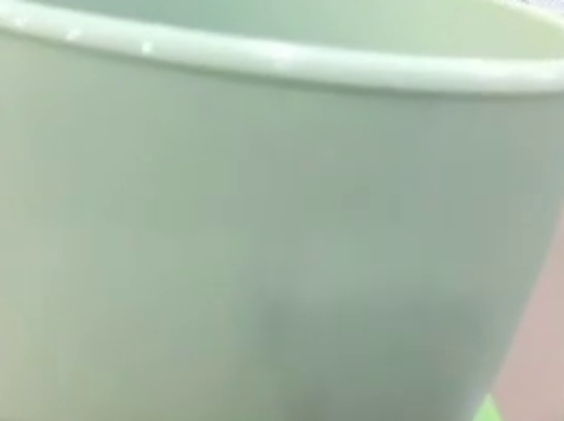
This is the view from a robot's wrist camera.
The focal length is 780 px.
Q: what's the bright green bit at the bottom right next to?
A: the pale green container
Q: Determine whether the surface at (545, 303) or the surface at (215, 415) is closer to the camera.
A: The surface at (215, 415)
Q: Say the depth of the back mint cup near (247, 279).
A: 6.3 cm
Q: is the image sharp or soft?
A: soft and a bit blurry
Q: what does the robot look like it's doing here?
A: Can't tell for sure, but the camera is right up against an open container, maybe to pick it up or put something in it.
